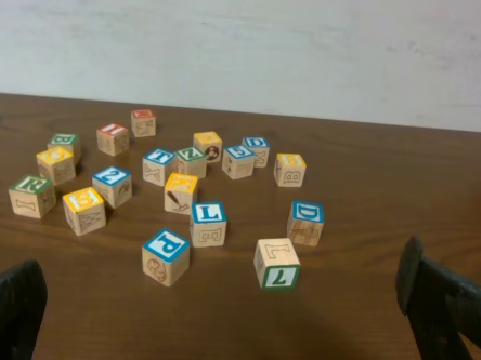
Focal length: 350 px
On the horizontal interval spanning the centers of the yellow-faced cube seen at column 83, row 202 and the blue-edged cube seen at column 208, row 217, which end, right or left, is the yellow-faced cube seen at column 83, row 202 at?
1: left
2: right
1
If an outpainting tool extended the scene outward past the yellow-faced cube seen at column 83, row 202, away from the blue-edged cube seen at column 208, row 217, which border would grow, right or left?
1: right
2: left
2
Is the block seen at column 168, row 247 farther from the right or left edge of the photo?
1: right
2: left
1
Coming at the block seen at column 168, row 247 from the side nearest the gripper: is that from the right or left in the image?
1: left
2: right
2
